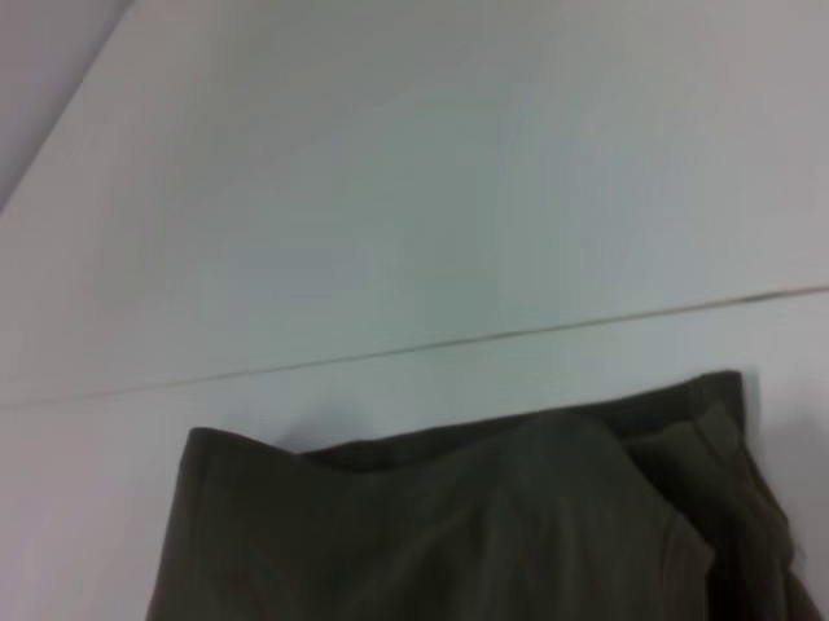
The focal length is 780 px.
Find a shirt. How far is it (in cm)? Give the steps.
Location: (455, 529)
Edge pixels: (174, 496), (772, 496)
Apparent size = 772 − 174 = 598 px
Actual size ≈ 22.4 cm
Depth = focal length × actual size ÷ apparent size = 780 × 22.4 ÷ 598 = 29.2 cm
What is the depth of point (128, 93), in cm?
80.1
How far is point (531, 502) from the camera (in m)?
0.258
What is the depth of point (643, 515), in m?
0.229
